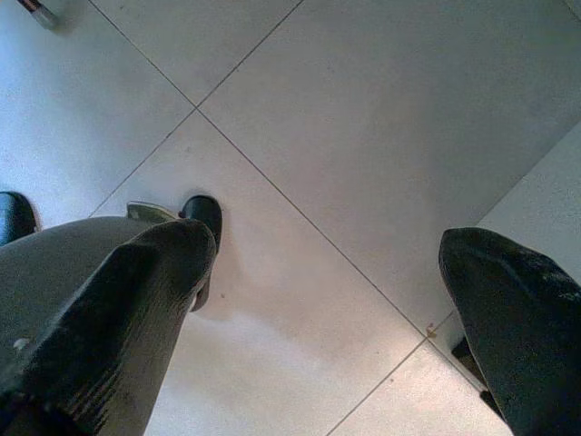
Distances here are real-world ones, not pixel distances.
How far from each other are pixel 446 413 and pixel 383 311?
0.23m

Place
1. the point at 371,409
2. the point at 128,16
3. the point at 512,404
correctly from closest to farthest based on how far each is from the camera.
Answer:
the point at 512,404 → the point at 128,16 → the point at 371,409

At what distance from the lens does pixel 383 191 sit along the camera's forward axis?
2.007 feet

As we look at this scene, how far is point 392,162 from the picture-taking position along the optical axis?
23.95 inches

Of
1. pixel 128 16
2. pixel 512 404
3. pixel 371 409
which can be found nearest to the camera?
pixel 512 404

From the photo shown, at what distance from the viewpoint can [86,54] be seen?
1.863ft

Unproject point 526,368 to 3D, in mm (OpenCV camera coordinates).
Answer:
(44, 29, 68)

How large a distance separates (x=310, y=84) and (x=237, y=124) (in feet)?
0.44

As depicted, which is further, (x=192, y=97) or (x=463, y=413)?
(x=463, y=413)

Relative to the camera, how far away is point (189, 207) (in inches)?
23.87

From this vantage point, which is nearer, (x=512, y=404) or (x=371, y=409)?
(x=512, y=404)

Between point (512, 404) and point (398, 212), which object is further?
point (398, 212)

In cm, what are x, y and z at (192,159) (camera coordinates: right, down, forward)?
(-15.9, -8.6, 59.4)

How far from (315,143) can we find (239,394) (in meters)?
0.46

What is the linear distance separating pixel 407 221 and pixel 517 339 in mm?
572

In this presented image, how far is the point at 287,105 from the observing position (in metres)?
0.59

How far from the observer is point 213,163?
1.959ft

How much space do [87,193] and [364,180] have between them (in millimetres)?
453

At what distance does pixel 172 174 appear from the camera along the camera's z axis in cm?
59.6

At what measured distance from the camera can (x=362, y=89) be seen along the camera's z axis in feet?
1.96

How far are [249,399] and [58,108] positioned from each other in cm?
57.8

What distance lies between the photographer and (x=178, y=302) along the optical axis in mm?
83

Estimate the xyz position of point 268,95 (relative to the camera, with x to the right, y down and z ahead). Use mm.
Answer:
(-37, -188, 590)
